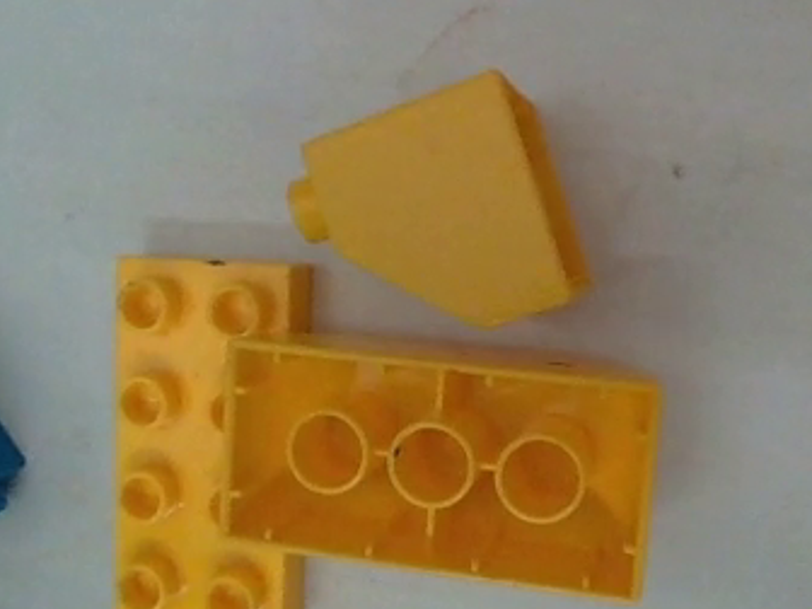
Which way the flat yellow studded plate at <189, 482> moves to reach the yellow sloped brick at <438, 196>, left or right in the image: right.
The vertical direction in the picture that takes the upside-down yellow brick at <443, 470> to the yellow sloped brick at <438, 196> is up.
With respect to the flat yellow studded plate at <189, 482>, the upside-down yellow brick at <443, 470> is positioned to the right in the frame.
The flat yellow studded plate at <189, 482> is the target; the vertical direction the yellow sloped brick at <438, 196> needs to travel in the image is down.
